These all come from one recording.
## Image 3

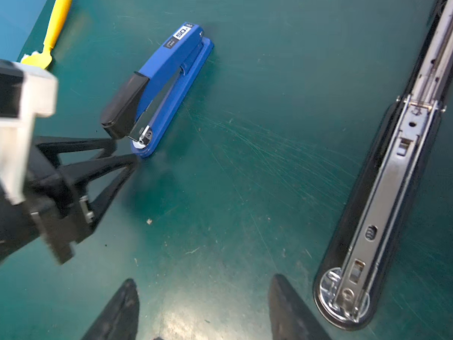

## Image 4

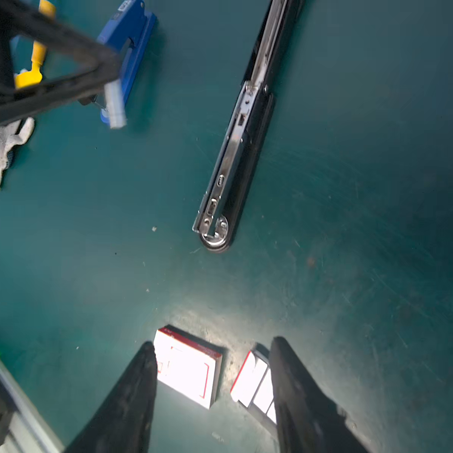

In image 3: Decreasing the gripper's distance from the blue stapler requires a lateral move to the left.
